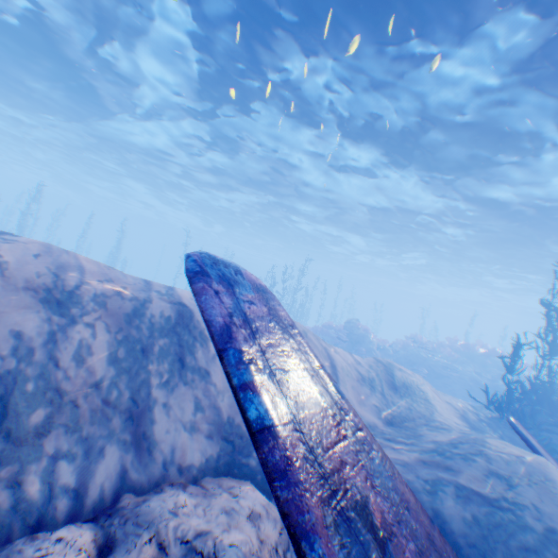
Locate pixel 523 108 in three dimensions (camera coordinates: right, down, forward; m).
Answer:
(8.95, -6.27, 10.99)

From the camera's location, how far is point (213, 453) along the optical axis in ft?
14.7

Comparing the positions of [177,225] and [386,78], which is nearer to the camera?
[386,78]

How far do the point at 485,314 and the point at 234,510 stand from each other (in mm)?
81950

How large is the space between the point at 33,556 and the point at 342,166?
784 inches

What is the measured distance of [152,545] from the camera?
9.57ft

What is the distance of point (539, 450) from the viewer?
6.54 m

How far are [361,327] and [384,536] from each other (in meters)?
21.8

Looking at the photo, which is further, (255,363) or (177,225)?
(177,225)

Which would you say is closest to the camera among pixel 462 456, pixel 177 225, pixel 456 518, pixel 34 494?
pixel 34 494

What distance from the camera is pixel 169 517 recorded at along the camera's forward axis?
319 cm

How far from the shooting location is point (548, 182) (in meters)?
15.0

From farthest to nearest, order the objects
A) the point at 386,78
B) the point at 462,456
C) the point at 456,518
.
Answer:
the point at 386,78 → the point at 462,456 → the point at 456,518

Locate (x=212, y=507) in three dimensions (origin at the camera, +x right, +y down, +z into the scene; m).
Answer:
(-0.76, 2.62, 3.53)

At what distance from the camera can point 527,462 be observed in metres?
5.21

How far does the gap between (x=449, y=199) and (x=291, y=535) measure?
21.7 meters

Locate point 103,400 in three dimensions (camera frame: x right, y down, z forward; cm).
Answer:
(-235, 162, 406)

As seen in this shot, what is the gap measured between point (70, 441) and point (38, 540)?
0.95 meters

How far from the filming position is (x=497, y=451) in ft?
18.1

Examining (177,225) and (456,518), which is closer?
(456,518)

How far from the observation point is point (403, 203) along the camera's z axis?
21995mm

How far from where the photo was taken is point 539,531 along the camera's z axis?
414cm

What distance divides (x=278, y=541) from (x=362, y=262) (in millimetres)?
46975
